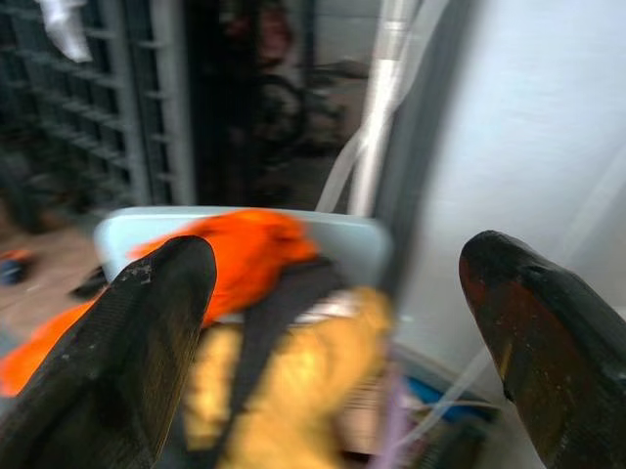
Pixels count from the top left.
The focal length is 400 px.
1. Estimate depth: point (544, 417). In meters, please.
Roughly 0.071 meters
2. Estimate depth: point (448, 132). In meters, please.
Roughly 0.711 meters
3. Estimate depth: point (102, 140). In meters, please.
Roughly 1.140 meters
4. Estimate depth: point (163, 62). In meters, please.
Roughly 0.965 meters
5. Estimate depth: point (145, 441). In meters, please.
Roughly 0.067 meters
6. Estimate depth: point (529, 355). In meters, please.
Roughly 0.074 meters
